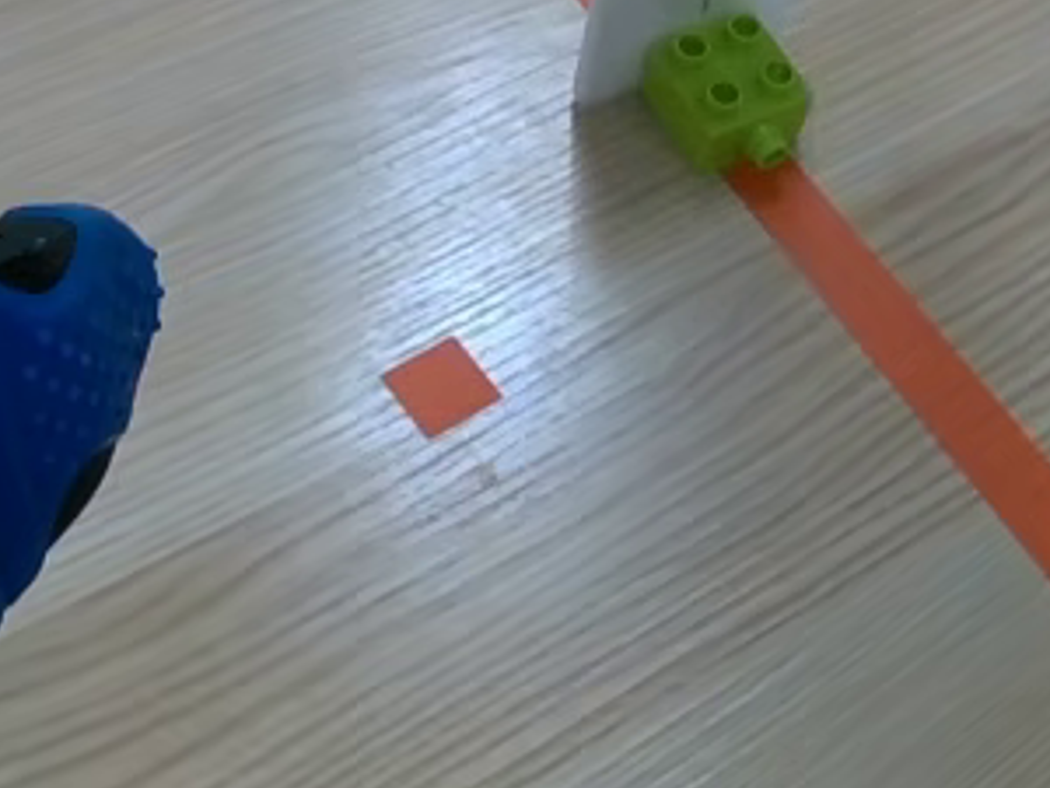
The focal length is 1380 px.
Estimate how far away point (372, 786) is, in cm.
26.6
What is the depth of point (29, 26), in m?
0.357
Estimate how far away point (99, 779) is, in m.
0.262
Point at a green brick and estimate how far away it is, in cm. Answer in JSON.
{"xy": [726, 92], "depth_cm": 34.3}
